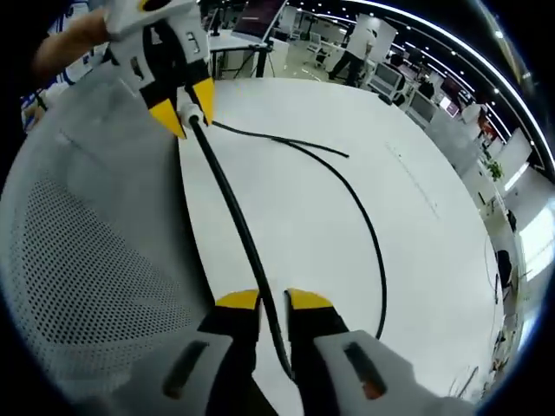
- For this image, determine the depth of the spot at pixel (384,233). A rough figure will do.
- 0.30 metres.
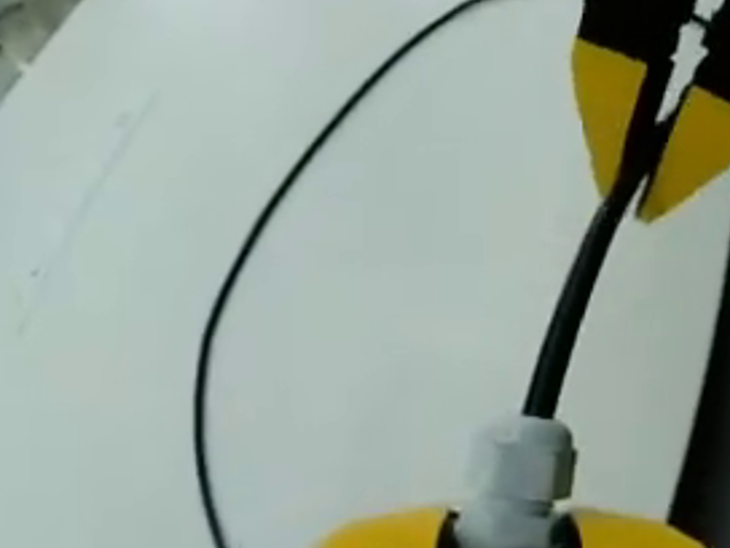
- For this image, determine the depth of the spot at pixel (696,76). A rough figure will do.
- 0.11 metres.
